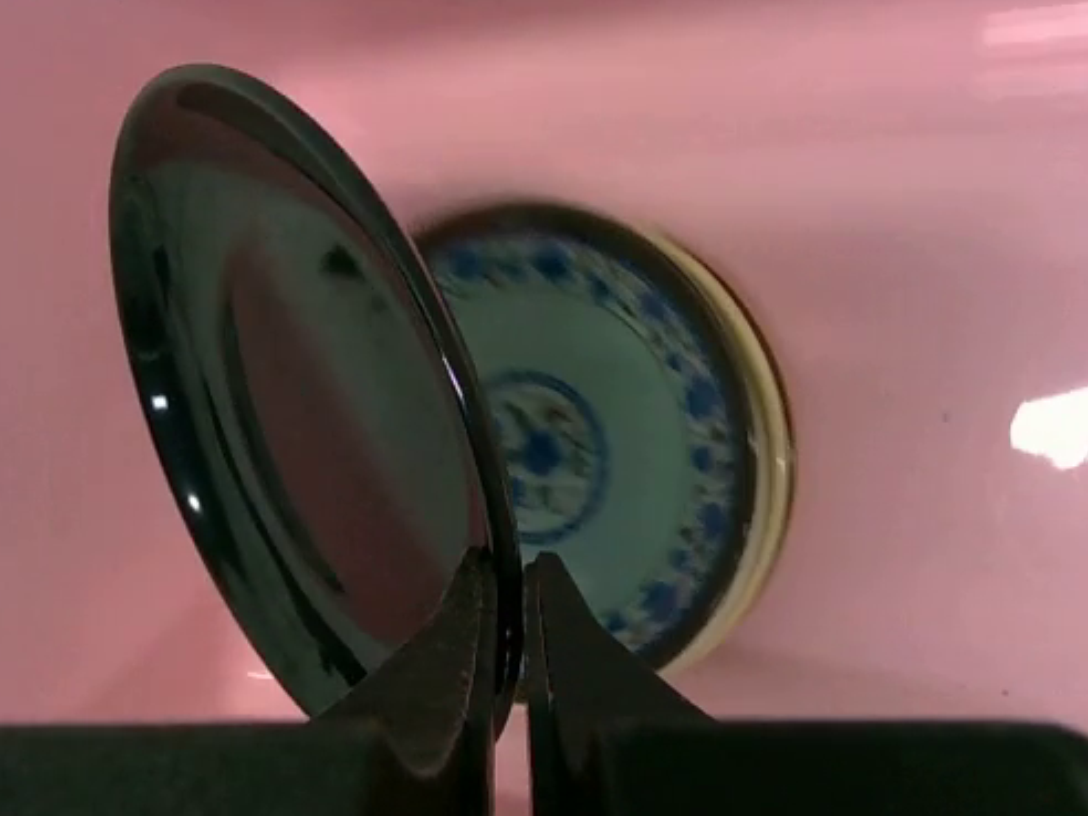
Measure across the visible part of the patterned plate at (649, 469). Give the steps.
Real span ≈ 12.5 cm
Edges: (559, 206), (708, 632)
Span in the image = √((708 − 559)² + (632 − 206)²) = 451 px
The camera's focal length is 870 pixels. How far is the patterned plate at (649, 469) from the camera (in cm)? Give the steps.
Depth = focal length × real span / span in the image = 870 × 12.5 / 451 = 24.1 cm
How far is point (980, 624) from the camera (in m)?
0.250
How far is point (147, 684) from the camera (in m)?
0.340
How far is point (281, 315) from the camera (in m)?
0.187
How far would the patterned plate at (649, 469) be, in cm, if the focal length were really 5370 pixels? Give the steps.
Depth = focal length × real span / span in the image = 5370 × 12.5 / 451 = 148.8 cm
